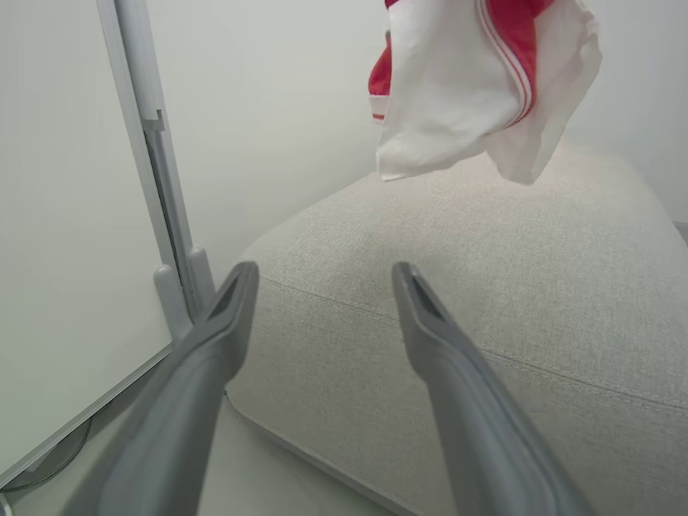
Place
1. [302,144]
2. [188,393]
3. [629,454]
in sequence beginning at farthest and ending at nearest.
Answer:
[302,144] > [629,454] > [188,393]

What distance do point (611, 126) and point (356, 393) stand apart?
107.7 cm

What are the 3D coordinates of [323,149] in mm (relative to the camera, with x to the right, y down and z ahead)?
(-59, -320, 1016)

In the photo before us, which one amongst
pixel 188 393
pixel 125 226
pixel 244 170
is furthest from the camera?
pixel 244 170

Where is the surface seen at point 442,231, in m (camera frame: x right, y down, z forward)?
(0.117, -0.031, 0.418)

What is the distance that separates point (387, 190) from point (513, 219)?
198 millimetres

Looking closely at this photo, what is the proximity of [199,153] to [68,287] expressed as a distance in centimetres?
31.1

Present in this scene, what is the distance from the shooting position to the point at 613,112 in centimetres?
93.8

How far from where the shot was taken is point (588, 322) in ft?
0.949

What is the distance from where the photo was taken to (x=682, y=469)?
23.2 centimetres

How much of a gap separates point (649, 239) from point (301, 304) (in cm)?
40.4

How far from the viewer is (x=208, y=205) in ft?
2.257

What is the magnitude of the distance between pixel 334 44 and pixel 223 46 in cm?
42.8

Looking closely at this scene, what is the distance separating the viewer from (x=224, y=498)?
50.0 cm

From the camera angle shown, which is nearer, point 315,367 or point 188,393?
point 188,393

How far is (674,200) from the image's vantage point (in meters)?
0.951

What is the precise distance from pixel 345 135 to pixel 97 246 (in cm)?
80.8

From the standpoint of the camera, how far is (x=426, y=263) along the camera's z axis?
0.367m

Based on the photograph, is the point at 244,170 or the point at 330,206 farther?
the point at 244,170

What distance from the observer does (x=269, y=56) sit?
2.421 feet

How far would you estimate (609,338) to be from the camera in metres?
0.277

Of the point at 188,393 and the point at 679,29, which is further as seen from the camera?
the point at 679,29

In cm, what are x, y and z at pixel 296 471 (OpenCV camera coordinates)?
(-7.3, 32.7, 53.5)
